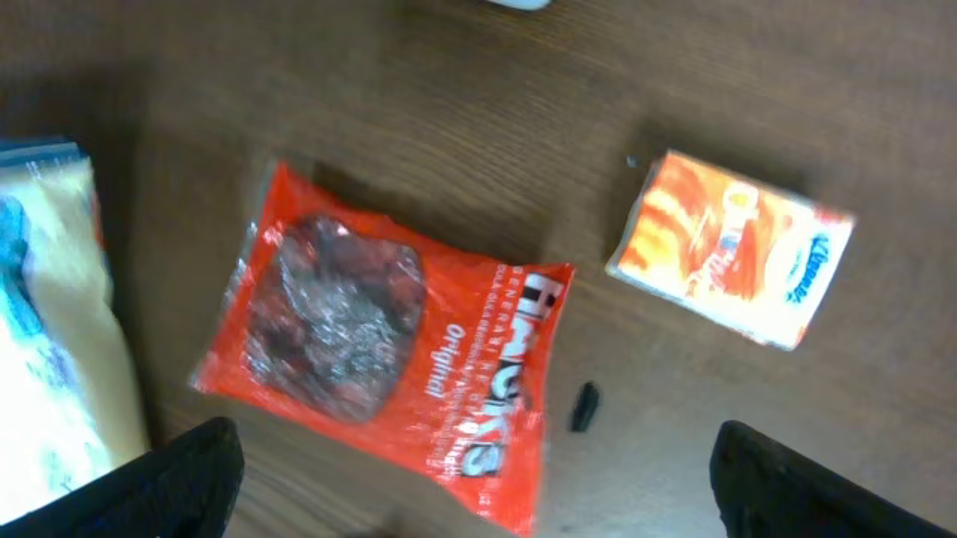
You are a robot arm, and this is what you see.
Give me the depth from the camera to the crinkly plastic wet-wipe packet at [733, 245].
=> It's about 18.1 cm away.
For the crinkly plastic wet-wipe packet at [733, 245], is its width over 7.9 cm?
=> Nope.
